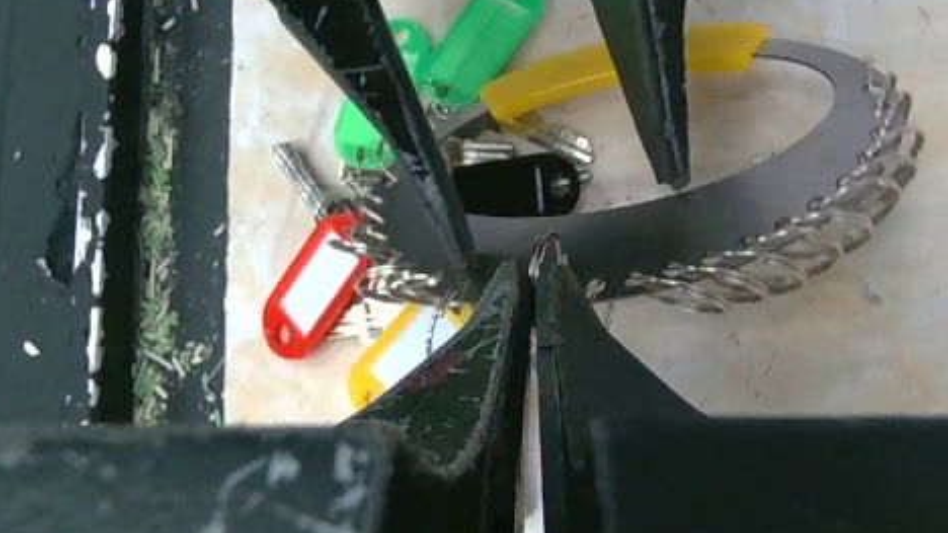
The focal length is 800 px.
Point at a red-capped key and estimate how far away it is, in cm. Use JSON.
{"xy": [310, 298], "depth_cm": 23.1}
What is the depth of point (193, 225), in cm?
26.5
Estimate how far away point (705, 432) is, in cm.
3.4
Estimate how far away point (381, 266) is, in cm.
19.6
